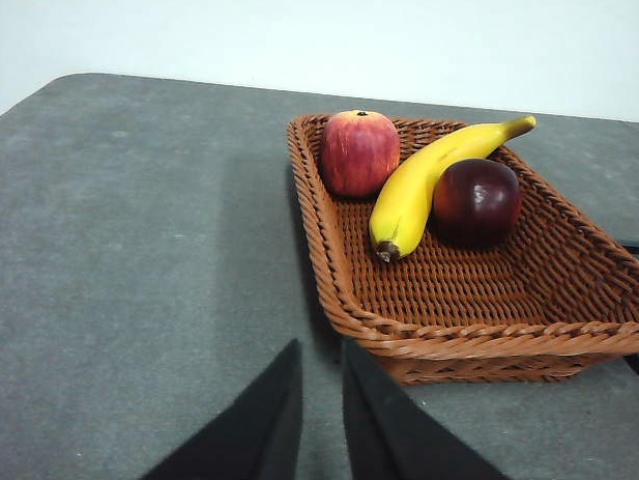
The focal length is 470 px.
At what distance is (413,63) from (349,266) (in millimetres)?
480

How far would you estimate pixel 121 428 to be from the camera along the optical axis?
22.4 centimetres

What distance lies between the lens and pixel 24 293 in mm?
292

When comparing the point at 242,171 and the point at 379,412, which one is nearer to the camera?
the point at 379,412

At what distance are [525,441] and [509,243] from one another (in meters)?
0.165

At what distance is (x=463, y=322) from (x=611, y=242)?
107 mm

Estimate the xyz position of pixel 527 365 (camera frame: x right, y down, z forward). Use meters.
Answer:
(0.114, 0.069, 0.258)

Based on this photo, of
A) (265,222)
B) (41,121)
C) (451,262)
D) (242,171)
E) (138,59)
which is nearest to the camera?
(451,262)

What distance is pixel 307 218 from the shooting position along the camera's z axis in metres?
0.288

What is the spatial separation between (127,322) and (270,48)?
51.4 cm

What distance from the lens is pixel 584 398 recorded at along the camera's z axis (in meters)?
0.271

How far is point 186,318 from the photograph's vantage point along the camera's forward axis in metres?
0.289

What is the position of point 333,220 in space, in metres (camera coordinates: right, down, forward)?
(0.011, -0.015, 0.368)

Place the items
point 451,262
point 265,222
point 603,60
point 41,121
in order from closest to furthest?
1. point 451,262
2. point 265,222
3. point 41,121
4. point 603,60

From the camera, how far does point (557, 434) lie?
0.248 m

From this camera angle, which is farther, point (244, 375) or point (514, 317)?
point (514, 317)

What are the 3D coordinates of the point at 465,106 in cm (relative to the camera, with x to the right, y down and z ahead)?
(23.1, -21.2, 74.5)

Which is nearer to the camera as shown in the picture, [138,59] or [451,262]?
[451,262]

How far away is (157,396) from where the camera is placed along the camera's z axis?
241 mm

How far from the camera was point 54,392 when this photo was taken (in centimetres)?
23.7

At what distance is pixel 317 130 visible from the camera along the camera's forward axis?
0.435 meters

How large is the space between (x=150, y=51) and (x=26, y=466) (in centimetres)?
59.4

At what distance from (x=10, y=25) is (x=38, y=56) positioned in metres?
0.047
